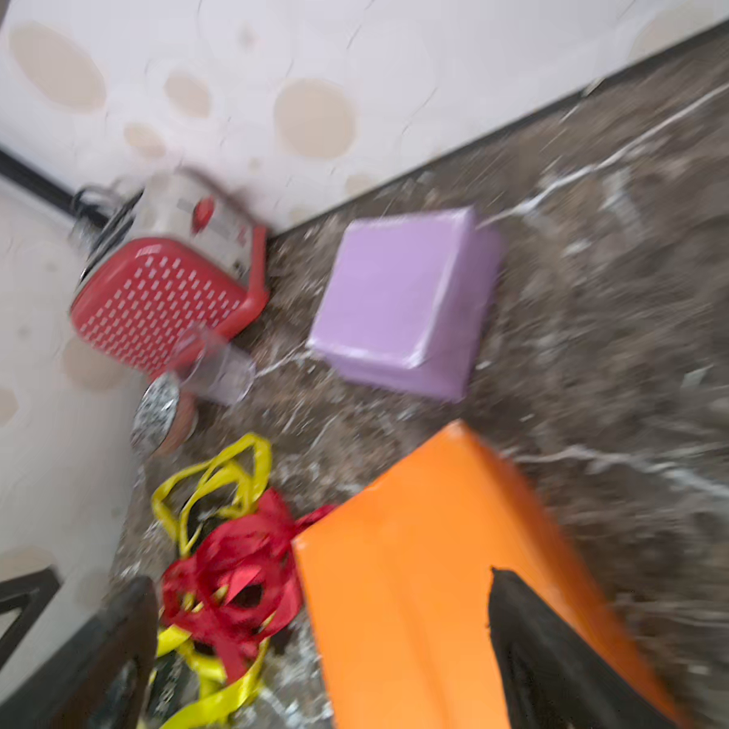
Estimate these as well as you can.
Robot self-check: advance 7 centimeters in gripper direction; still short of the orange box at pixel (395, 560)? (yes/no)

yes

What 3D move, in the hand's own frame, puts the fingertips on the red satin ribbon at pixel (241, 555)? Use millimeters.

Move 86 millimeters left, 272 millimeters down and 234 millimeters forward.

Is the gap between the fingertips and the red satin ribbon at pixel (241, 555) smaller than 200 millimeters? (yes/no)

no

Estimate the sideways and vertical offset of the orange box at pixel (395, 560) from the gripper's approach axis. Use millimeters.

In the gripper's own frame, pointing the fingers straight at the orange box at pixel (395, 560) calls for a shift of 40 millimeters right and 107 millimeters down.

